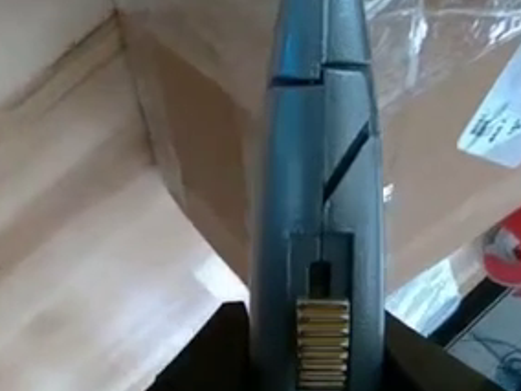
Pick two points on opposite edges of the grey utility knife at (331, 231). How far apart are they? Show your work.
Real span: about 1.6 cm
Edge pixels: (259, 231), (382, 231)
Span in pixels = 382 - 259 = 123 px
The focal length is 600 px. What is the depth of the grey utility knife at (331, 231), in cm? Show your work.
Distance from the camera = focal length * real span / span in pixels = 600 * 1.6 / 123 = 7.8 cm
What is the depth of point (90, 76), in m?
0.182
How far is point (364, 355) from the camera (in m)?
0.079
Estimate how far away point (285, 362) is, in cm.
7.9
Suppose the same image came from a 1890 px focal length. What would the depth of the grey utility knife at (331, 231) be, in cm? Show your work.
Distance from the camera = focal length * real span / span in pixels = 1890 * 1.6 / 123 = 24.6 cm
